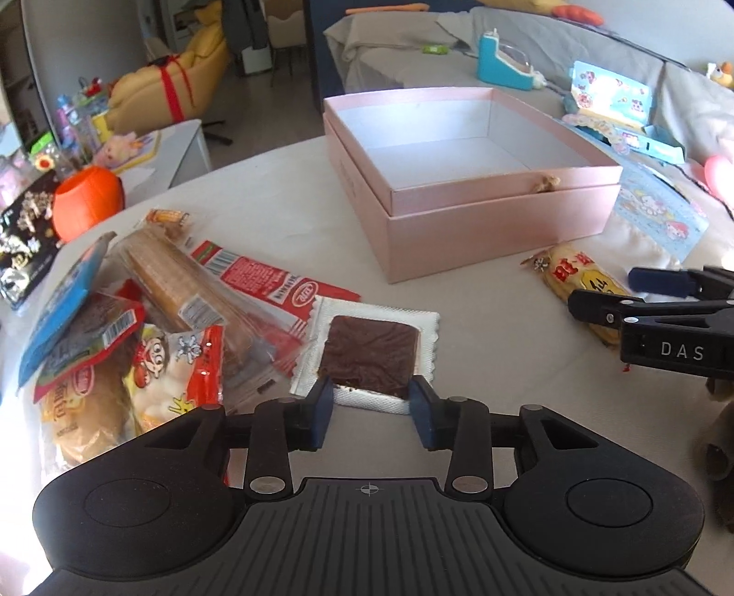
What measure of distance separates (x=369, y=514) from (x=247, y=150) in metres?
1.86

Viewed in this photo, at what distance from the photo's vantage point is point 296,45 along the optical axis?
7.288 feet

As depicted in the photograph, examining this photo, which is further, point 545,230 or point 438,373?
point 545,230

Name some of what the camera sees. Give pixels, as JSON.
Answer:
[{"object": "clear-wrapped brown square cake", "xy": [369, 358]}]

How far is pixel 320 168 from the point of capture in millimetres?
318

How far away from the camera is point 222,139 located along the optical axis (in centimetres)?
164.0

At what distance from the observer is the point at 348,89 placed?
1.41m

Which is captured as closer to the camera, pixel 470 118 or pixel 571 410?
pixel 571 410

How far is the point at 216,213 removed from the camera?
28.1cm

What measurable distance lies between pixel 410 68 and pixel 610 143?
725 millimetres

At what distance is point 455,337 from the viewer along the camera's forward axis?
18.5cm

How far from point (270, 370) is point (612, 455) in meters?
0.15

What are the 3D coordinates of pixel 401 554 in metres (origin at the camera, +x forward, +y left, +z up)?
(0.043, -0.005, -0.039)

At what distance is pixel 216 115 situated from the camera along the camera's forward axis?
2.09 m

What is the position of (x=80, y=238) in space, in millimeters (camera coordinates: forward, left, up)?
(287, 332, 74)

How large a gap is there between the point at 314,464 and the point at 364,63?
151.0 cm

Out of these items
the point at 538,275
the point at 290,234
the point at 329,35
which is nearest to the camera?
the point at 538,275

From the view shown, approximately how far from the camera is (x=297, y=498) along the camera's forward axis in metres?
0.06
